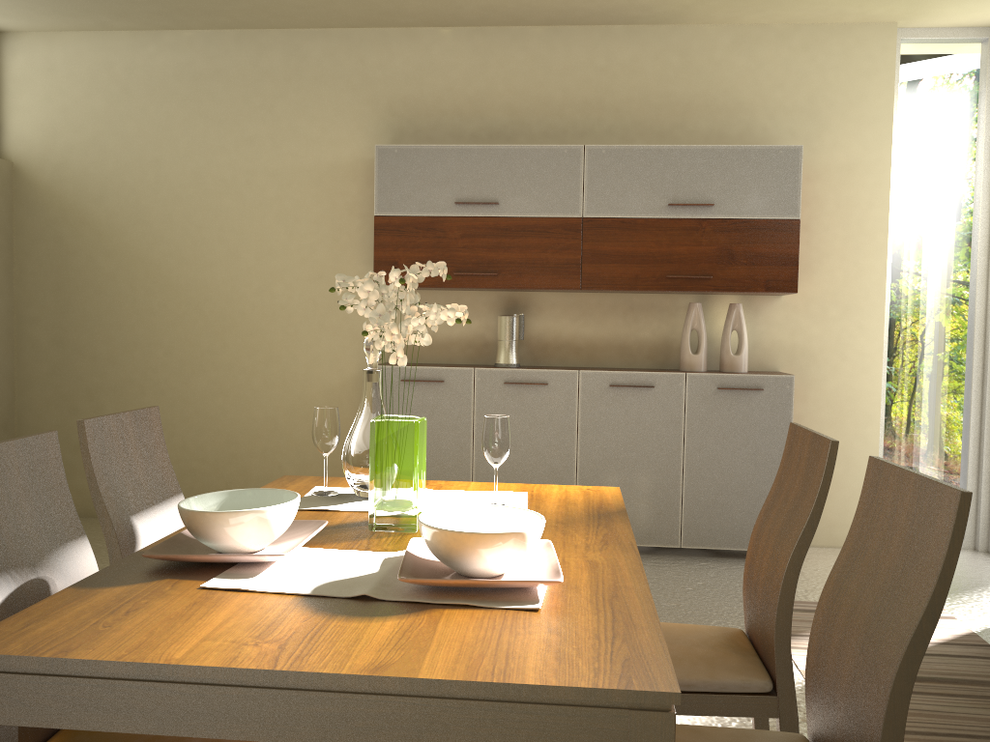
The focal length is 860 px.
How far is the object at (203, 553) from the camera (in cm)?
170.2
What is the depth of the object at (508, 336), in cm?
491.2
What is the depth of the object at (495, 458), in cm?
216.6
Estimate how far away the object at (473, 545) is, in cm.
156.7
